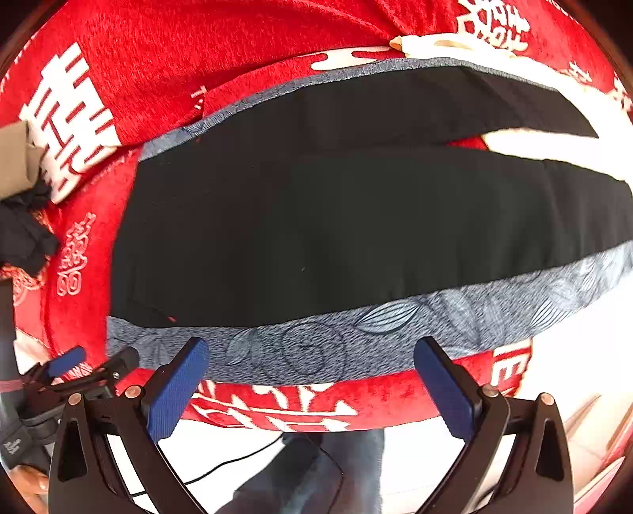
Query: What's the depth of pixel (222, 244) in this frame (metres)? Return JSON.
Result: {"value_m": 0.227}
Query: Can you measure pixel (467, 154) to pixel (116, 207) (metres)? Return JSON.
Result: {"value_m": 0.445}
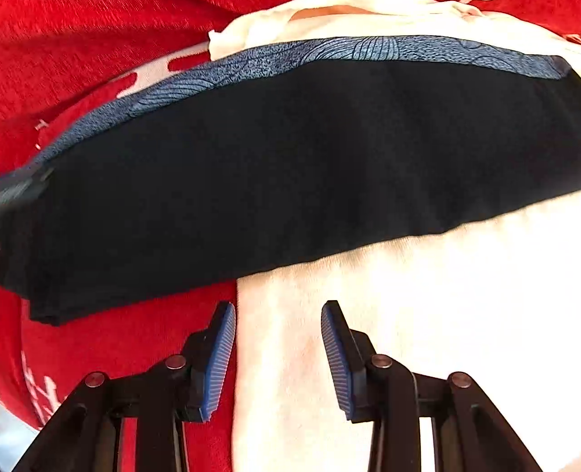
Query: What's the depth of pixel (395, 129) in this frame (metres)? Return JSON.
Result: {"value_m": 0.159}
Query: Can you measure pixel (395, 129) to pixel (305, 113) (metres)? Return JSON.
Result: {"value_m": 0.059}
